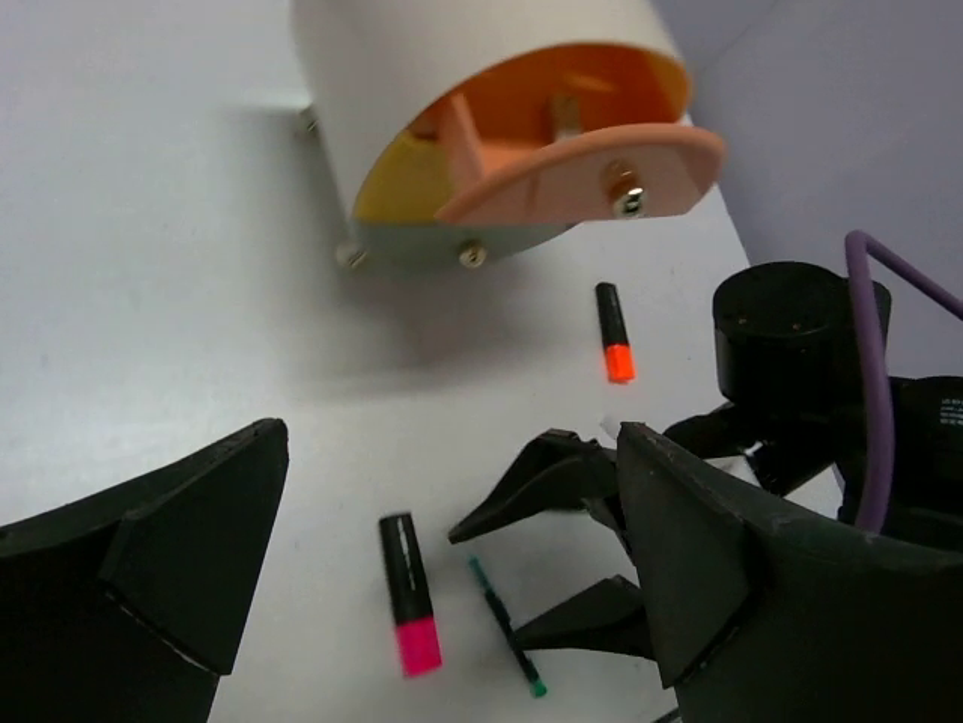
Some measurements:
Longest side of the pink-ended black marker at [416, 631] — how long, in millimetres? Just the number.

104

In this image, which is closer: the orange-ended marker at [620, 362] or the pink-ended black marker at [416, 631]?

pink-ended black marker

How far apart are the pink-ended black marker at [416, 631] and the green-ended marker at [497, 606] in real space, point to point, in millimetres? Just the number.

71

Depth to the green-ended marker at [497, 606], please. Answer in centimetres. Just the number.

43.6

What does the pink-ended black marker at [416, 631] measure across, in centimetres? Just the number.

2.4

